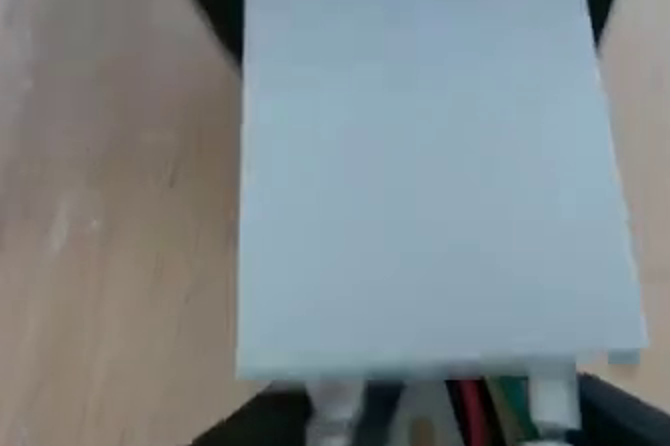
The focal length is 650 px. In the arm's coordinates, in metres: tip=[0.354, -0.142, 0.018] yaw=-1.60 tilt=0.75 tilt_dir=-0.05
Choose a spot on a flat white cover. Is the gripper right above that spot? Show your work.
Flat white cover: pixel (423, 153)
Where the gripper would land: (417, 413)
Offset right in the image ≈ -0.003 m
Offset up in the image ≈ 0.026 m
Image right, in the arm's axes = (cos(yaw), sin(yaw)) = (cos(-1.60), sin(-1.60)) = (-0.029, -1.000)
Image up, in the arm's axes = (-sin(yaw), cos(yaw)) = (1.000, -0.029)
Move = offset right × image right + offset up × image up = -0.003 × (-0.029, -1.000) + 0.026 × (1.000, -0.029) = (0.026, 0.002) m
New position = tip + move = (0.354, -0.142) + (0.026, 0.002) = (0.380, -0.140) m
Distance to move = √(0.026² + 0.002²) = 0.026 m
Lined up (within 0.02 m)? 0.026 ≥ 0.02, so no
